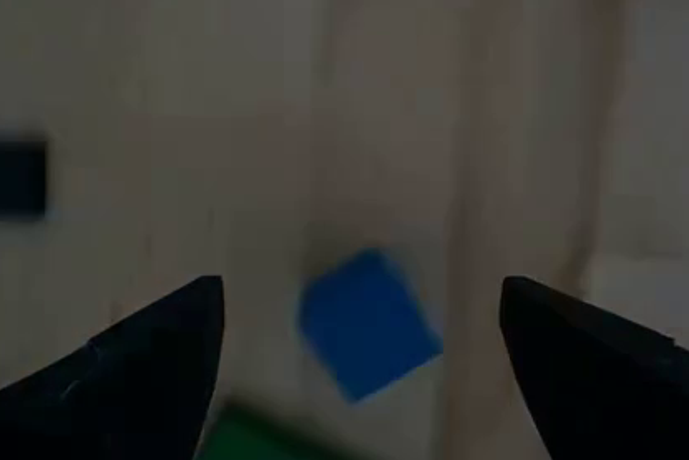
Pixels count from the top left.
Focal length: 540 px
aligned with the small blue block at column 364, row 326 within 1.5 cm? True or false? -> False.
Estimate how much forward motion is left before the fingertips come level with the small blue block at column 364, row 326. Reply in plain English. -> The approach depth from the fingertips to the small blue block at column 364, row 326 is about 1.4 in.
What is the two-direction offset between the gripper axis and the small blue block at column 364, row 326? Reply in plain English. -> To line the gripper up with the small blue block at column 364, row 326 in its own frame, it should move 0.1 in right and 1.2 in down.
